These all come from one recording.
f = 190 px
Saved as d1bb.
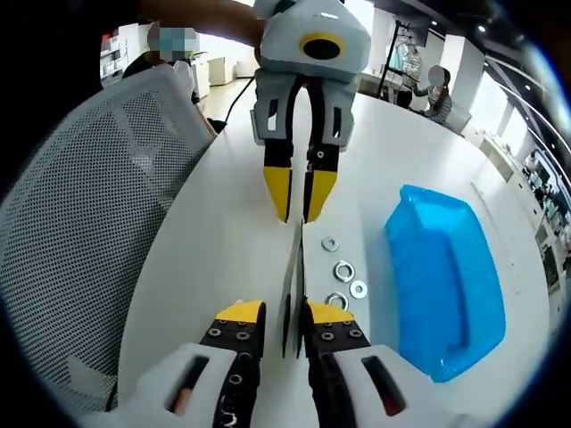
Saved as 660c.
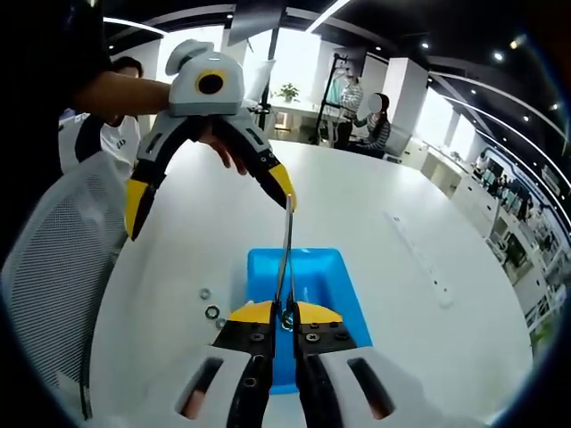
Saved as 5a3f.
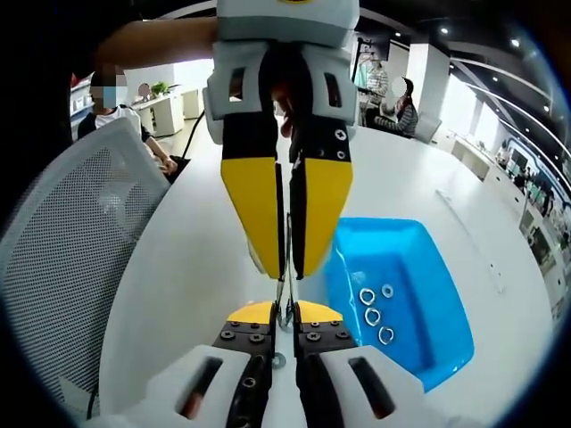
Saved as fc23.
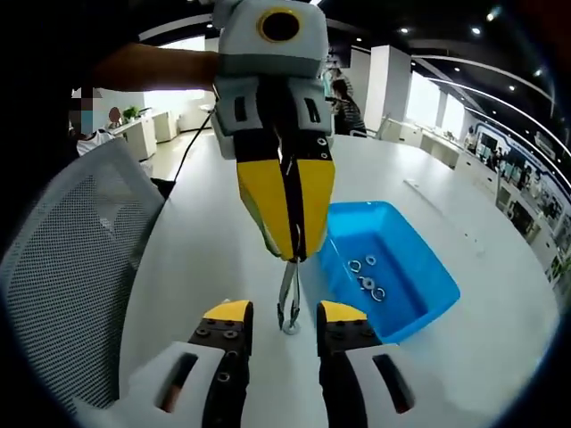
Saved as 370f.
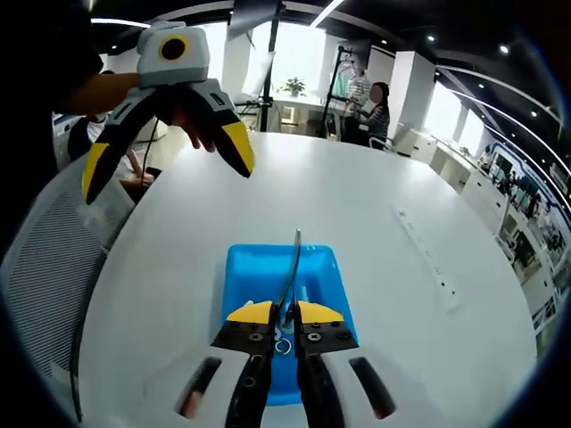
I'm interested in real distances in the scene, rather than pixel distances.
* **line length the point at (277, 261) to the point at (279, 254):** 0.013 metres
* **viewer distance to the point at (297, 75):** 2.722 metres
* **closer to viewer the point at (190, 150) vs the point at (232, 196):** the point at (232, 196)
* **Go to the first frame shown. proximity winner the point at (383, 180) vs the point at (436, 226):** the point at (436, 226)
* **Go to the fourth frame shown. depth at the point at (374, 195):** 0.359 metres
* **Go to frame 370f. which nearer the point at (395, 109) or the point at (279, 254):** the point at (279, 254)
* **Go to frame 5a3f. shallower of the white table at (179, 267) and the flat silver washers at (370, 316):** the flat silver washers
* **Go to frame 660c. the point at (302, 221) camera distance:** 0.366 metres
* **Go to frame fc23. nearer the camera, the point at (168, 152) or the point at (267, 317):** the point at (267, 317)
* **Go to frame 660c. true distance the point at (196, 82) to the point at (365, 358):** 0.219 metres
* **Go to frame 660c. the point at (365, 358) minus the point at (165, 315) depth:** -0.128 metres
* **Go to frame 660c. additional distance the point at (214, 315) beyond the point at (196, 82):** 0.075 metres
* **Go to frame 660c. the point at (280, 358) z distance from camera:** 0.171 metres
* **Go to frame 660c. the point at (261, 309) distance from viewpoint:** 0.097 metres
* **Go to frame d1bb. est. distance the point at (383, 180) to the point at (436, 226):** 0.098 metres
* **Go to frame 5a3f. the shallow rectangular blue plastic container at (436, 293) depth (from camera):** 0.135 metres
